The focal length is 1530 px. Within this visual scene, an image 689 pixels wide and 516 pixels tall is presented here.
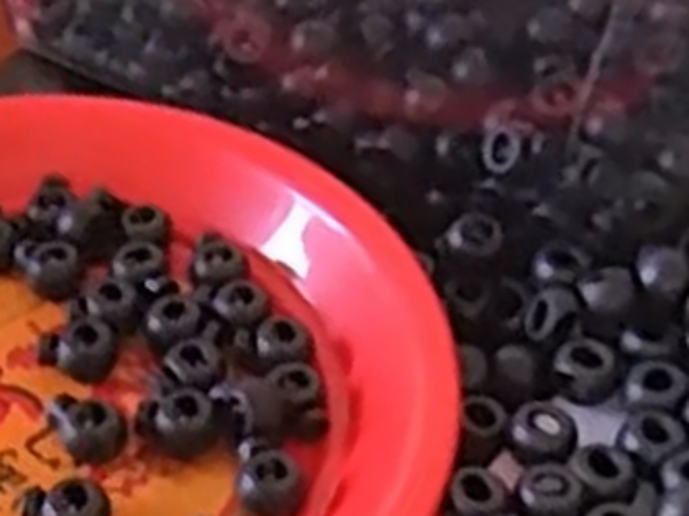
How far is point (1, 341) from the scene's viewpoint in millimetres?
436

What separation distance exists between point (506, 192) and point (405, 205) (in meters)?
0.03

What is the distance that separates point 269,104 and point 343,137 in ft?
0.09

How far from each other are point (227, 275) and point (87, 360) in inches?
1.97

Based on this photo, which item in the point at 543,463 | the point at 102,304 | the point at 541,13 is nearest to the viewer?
the point at 543,463

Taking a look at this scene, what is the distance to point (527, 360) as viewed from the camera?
16.85 inches

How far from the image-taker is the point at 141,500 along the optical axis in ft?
1.30

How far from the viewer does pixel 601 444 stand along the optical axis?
400 mm

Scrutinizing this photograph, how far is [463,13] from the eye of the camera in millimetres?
488

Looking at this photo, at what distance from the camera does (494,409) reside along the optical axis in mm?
418

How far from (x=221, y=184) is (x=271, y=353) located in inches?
2.67

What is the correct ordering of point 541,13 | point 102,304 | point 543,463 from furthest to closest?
point 541,13 → point 102,304 → point 543,463

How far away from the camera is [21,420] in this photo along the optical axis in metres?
0.41

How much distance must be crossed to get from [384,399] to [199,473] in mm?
53

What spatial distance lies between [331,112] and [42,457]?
14.9 centimetres

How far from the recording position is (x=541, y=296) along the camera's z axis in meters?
0.44

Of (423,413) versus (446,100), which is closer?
(423,413)

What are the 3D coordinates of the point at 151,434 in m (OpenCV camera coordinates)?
(-0.052, 0.048, 0.409)

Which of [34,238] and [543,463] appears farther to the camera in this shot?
[34,238]

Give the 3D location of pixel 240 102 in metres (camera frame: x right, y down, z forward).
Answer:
(-0.034, -0.051, 0.501)

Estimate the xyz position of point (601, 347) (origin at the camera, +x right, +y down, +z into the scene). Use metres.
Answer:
(0.068, 0.024, 0.423)

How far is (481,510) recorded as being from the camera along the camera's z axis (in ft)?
1.25
